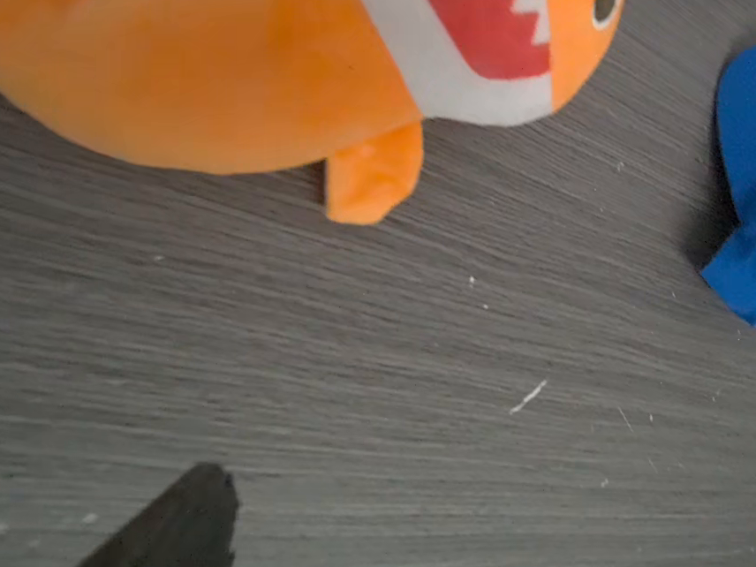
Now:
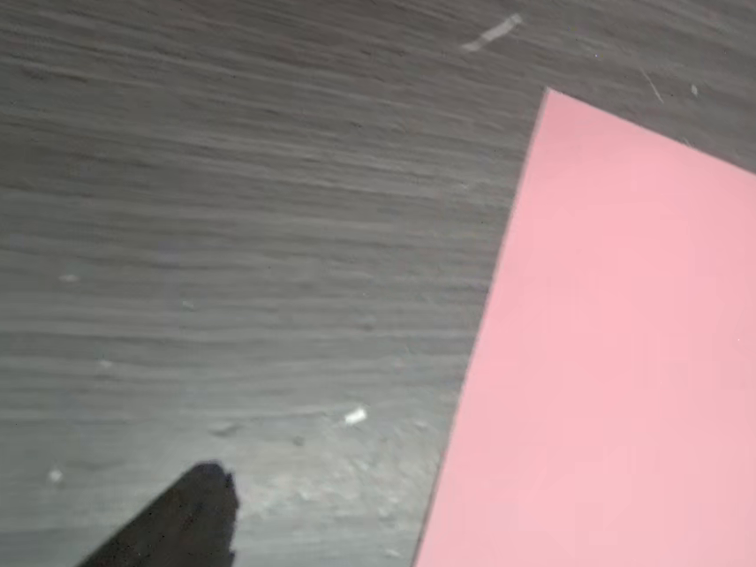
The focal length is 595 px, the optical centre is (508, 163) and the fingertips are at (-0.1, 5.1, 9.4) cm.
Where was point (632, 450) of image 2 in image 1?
out of view
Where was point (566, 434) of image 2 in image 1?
out of view
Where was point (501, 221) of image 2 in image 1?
[533, 545]
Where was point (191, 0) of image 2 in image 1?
[351, 403]
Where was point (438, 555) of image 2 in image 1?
out of view
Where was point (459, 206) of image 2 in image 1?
[507, 537]
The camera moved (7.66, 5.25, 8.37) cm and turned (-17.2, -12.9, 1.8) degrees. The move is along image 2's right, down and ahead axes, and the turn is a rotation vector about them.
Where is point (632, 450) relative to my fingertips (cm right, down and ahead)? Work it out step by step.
In image 1: out of view, so can't triangulate
Depth by eye ≈ 22.2 cm
Right of the camera ≈ 4.6 cm
Down from the camera ≈ 10.1 cm
From the fingertips = (right, down, depth) − fingertips = (4.6, 10.1, 22.2) − (-0.1, 5.1, 9.4) = (4.7, 5.0, 12.8) cm
Between the fingers? no
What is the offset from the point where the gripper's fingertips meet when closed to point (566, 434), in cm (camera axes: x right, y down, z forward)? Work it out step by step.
In image 1: out of view, so can't triangulate
Depth by eye ≈ 20.9 cm
Right of the camera ≈ 2.0 cm
Down from the camera ≈ 8.9 cm
From the fingertips = (right, down, depth) − fingertips = (2.0, 8.9, 20.9) − (-0.1, 5.1, 9.4) = (2.1, 3.8, 11.5) cm
Between the fingers? no
